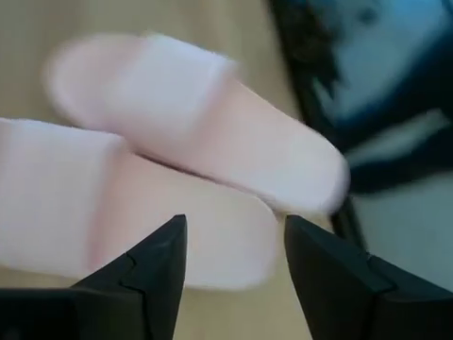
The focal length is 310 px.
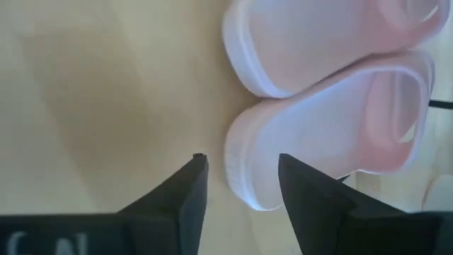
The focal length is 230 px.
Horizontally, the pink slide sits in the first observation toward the left.
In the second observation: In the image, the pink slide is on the right.
